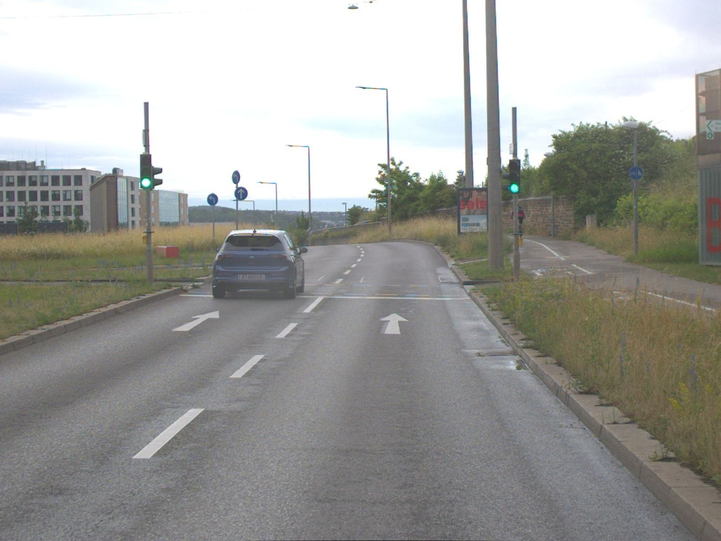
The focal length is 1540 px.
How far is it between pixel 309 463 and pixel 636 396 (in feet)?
12.2

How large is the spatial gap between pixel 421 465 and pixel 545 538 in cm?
253

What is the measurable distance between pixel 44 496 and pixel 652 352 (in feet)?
22.5

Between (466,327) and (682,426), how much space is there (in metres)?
13.3

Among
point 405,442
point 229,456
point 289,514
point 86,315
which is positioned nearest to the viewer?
point 289,514

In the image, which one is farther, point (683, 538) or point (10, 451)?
point (10, 451)

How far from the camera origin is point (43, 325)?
70.3 feet

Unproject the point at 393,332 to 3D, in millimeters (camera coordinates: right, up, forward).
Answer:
(492, -913, 22801)

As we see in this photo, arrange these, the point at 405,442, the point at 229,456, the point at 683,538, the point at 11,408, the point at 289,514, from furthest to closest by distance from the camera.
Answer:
the point at 11,408 → the point at 405,442 → the point at 229,456 → the point at 289,514 → the point at 683,538

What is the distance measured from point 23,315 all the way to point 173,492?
569 inches

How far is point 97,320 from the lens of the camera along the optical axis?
79.1ft

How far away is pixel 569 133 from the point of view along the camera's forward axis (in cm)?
7040

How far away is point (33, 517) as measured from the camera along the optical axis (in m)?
8.25

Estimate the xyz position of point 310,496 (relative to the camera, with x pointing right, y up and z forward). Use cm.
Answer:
(-29, -130, 899)

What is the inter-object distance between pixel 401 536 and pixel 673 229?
4465 cm

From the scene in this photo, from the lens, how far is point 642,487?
951cm

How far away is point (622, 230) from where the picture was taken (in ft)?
184

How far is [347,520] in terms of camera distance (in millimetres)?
8237

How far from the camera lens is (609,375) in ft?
45.8

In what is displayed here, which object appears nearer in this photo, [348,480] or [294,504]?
[294,504]

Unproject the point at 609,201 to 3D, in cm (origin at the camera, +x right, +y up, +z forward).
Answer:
(1098, 303, 6818)

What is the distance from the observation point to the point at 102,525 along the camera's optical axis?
7.91 metres

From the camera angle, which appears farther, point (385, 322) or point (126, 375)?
point (385, 322)
